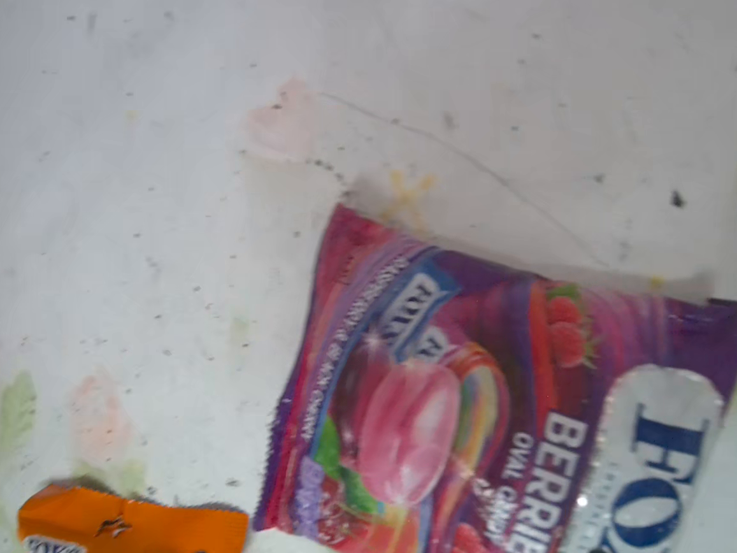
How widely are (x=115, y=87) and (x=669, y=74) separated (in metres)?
0.245

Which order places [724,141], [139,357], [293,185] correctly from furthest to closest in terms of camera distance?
1. [139,357]
2. [293,185]
3. [724,141]

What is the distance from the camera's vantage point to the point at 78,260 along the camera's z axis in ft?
0.794

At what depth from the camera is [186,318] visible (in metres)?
0.215

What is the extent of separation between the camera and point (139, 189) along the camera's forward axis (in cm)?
22.8

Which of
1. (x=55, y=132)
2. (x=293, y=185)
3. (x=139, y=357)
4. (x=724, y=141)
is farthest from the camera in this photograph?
(x=55, y=132)

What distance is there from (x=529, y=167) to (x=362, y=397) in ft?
0.331

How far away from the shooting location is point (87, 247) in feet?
0.787

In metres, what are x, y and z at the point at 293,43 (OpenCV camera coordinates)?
(-0.031, -0.092, 0.200)

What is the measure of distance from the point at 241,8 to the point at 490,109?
12.2 cm

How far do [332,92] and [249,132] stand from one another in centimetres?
4.3

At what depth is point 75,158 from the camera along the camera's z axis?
24.4cm

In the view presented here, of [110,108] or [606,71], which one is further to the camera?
[110,108]

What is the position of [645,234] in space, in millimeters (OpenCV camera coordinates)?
(98, -13, 147)

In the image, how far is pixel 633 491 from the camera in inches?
4.48

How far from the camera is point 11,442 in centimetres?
25.8

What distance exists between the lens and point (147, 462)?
22.2cm

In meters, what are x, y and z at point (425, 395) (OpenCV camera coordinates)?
(0.020, 0.038, 0.139)

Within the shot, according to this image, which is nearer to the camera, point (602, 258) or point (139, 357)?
point (602, 258)

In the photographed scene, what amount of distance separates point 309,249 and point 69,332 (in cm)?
15.1

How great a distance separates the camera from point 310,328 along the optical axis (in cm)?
16.5

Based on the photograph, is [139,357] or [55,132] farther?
[55,132]

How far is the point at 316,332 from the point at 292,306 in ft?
0.118
